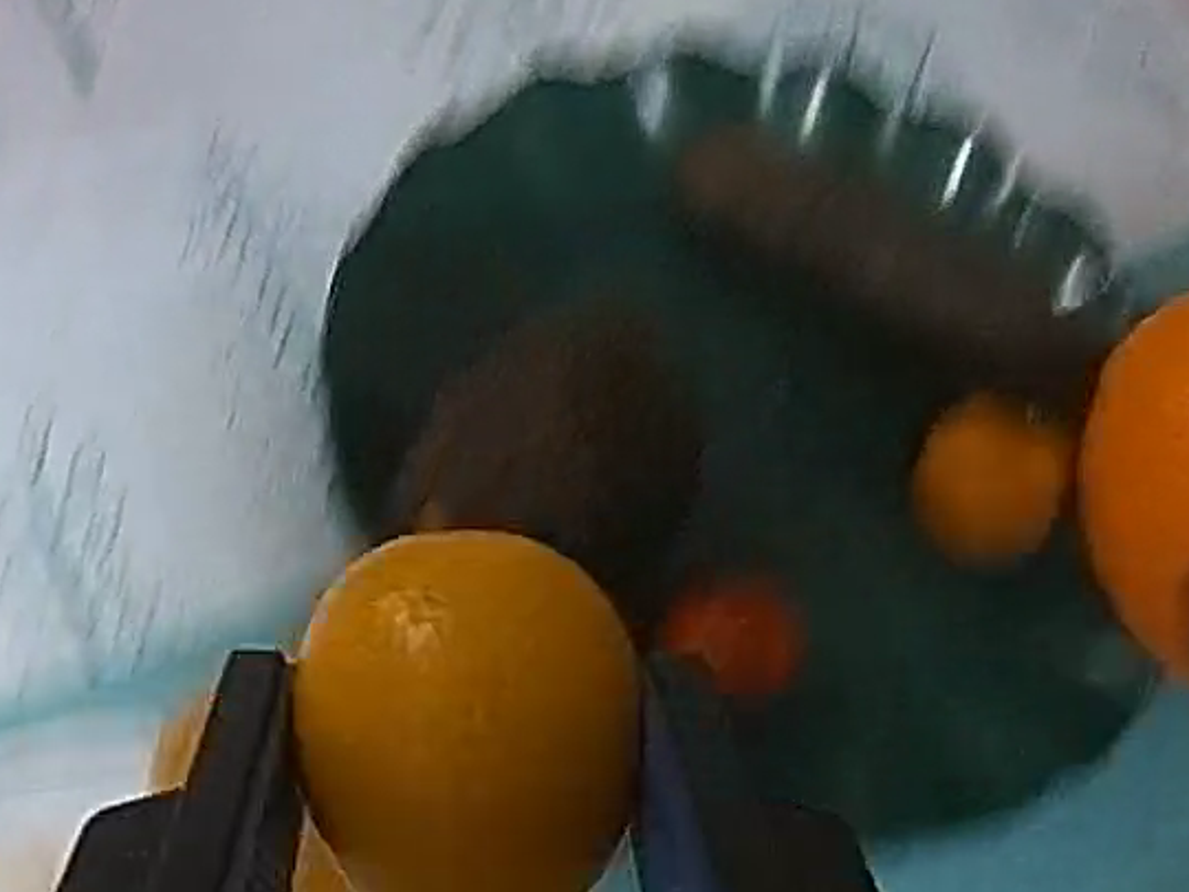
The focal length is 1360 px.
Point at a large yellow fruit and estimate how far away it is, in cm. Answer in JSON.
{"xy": [456, 675], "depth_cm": 11.0}
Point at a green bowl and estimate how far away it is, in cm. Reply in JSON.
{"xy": [947, 694], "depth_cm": 30.3}
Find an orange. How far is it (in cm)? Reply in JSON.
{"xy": [996, 465], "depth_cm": 31.0}
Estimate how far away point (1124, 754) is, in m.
0.307
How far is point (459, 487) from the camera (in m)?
0.284
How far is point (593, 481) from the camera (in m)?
0.281
